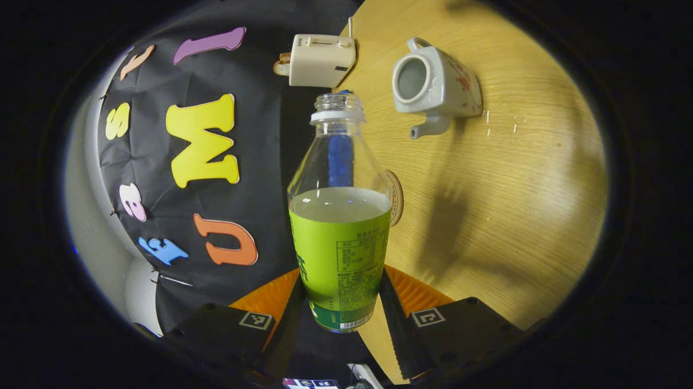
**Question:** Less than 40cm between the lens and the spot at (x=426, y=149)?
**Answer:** yes

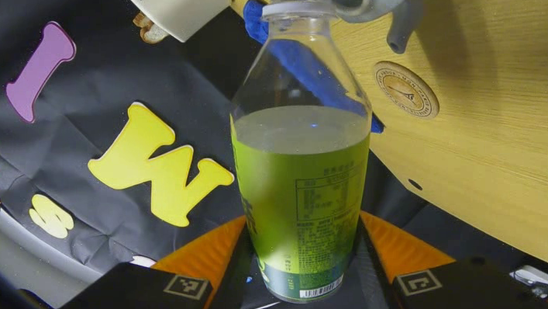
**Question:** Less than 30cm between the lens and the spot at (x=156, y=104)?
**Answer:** no

